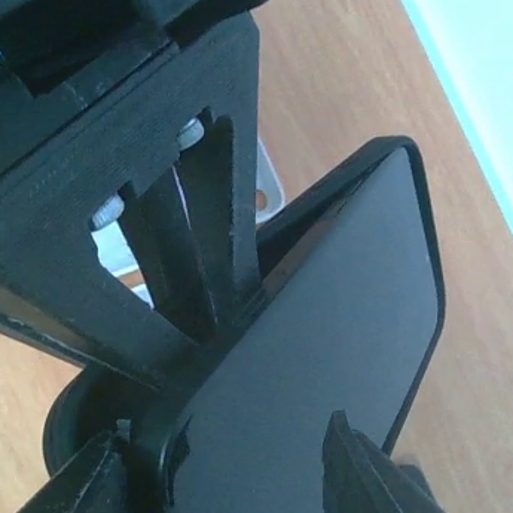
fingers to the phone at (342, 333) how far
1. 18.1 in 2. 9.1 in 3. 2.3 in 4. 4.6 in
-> 3.
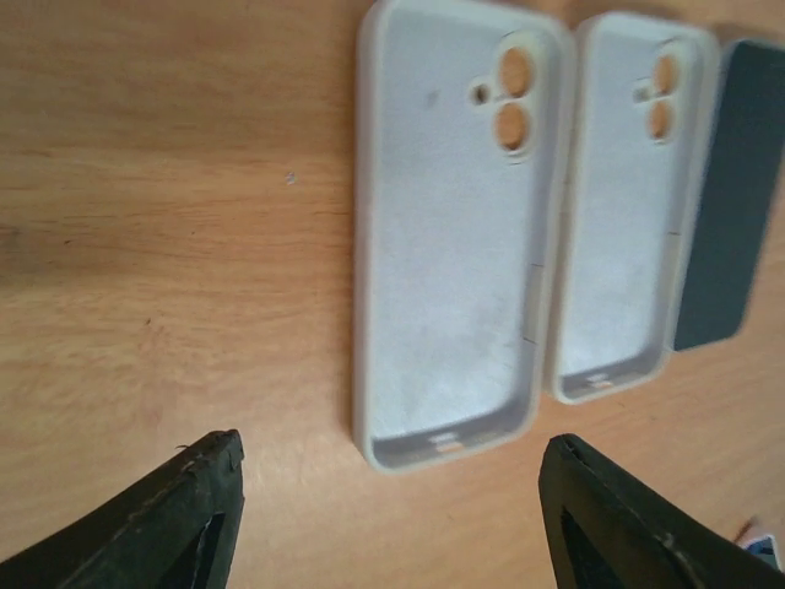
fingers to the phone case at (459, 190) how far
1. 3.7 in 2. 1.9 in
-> 1.
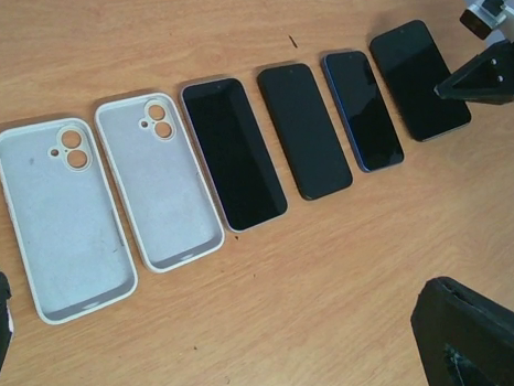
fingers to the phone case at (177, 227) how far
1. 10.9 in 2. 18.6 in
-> 1.
